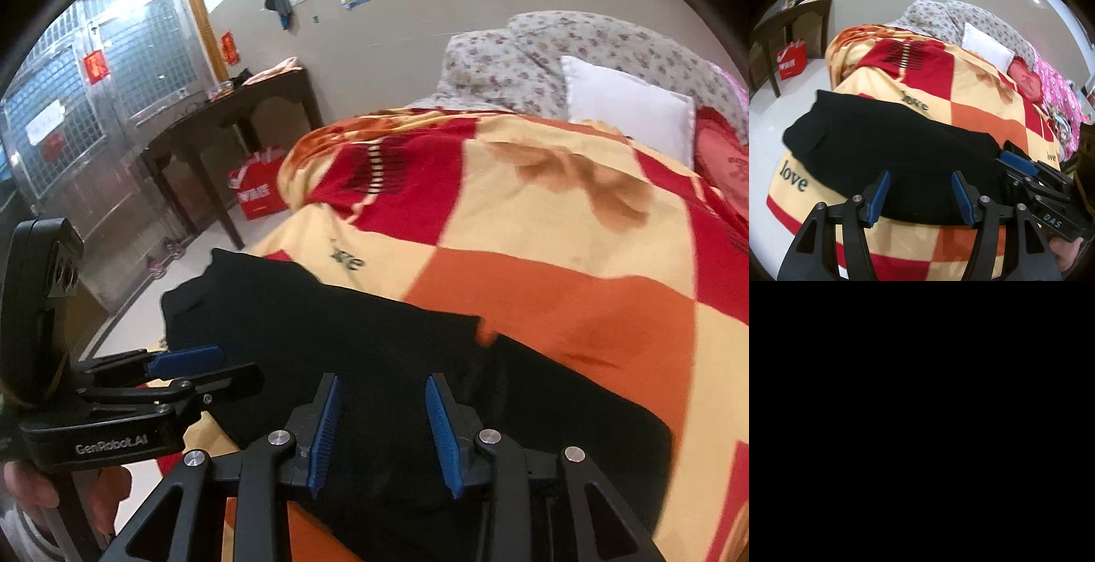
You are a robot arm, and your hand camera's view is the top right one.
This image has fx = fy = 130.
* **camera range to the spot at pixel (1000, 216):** 6.1 cm
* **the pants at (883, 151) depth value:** 14.7 cm
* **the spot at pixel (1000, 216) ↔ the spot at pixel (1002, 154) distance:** 12.5 cm
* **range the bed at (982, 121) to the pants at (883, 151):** 22.4 cm
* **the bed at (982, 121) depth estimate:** 26.9 cm
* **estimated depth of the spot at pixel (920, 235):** 12.9 cm
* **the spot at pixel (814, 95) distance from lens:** 77.7 cm
